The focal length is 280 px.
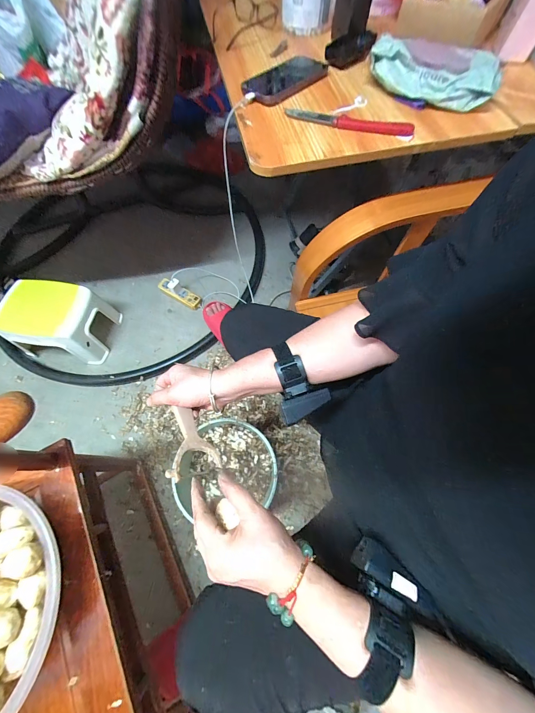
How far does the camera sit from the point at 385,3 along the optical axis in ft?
1.783

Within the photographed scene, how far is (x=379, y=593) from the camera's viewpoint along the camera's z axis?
10.96 inches

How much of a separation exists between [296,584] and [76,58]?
1.308 m

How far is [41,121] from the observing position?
1.850 feet

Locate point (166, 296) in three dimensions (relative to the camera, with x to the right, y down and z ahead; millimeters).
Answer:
(-413, -249, 1085)

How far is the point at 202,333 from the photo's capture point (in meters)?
1.012

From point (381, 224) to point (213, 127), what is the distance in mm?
1566

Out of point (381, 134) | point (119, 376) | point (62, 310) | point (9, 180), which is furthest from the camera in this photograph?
point (119, 376)

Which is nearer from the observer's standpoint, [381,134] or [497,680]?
[497,680]

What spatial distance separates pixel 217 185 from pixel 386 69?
3.377 ft

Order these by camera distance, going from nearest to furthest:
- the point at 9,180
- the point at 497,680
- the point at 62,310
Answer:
the point at 497,680 → the point at 9,180 → the point at 62,310

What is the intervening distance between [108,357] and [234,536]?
92.8cm

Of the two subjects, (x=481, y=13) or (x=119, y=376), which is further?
(x=119, y=376)

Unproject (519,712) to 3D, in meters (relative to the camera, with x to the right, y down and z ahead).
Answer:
(0.175, 0.246, 0.220)

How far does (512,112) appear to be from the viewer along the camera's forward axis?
449mm

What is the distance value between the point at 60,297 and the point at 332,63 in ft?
3.068

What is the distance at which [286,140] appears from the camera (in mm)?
418

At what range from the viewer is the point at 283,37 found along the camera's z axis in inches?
22.49

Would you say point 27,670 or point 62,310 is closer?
point 27,670

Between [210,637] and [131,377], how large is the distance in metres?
0.778

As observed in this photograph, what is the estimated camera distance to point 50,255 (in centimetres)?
137.8

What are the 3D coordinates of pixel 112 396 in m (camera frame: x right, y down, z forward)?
(-0.538, 0.133, 0.942)

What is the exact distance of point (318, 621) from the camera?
0.255 meters
